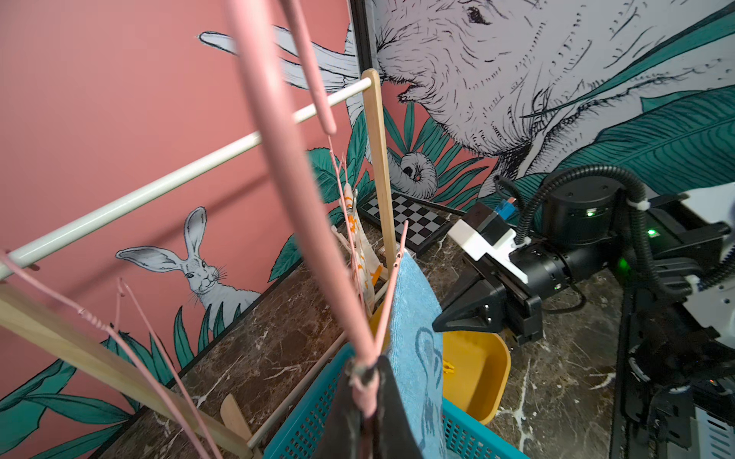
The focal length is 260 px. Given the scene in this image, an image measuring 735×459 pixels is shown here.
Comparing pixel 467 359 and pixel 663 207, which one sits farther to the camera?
pixel 467 359

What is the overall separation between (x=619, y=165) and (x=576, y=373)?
42.0 cm

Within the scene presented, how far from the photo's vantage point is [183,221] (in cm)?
54.3

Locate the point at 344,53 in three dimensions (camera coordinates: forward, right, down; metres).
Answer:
(0.748, -0.048, -0.462)

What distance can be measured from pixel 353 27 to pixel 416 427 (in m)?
0.875

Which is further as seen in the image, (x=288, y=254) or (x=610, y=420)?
(x=288, y=254)

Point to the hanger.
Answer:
(284,139)

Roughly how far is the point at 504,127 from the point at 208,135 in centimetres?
70.6

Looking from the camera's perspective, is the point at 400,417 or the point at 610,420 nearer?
the point at 400,417

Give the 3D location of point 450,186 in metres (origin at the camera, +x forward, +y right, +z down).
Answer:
(0.867, 0.302, -0.114)

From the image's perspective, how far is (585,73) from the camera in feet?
1.677

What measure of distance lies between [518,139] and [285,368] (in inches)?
29.74

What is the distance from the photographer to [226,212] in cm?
61.0

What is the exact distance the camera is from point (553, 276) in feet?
0.918

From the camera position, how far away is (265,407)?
50.4 centimetres

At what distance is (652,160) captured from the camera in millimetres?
518

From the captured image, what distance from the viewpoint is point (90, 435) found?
1.654 feet

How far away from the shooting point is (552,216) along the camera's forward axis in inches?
10.43
